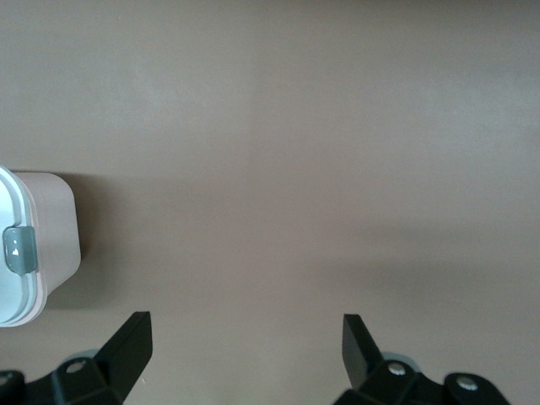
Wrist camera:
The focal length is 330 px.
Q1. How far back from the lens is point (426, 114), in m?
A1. About 0.545 m.

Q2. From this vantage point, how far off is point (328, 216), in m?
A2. About 0.579 m from the camera.

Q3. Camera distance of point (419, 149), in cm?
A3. Around 55.5 cm.

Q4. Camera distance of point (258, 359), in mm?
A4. Roughly 630 mm from the viewpoint.

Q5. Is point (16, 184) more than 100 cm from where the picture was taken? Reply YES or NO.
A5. NO

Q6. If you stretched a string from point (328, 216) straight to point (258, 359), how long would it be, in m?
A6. I get 0.312 m.

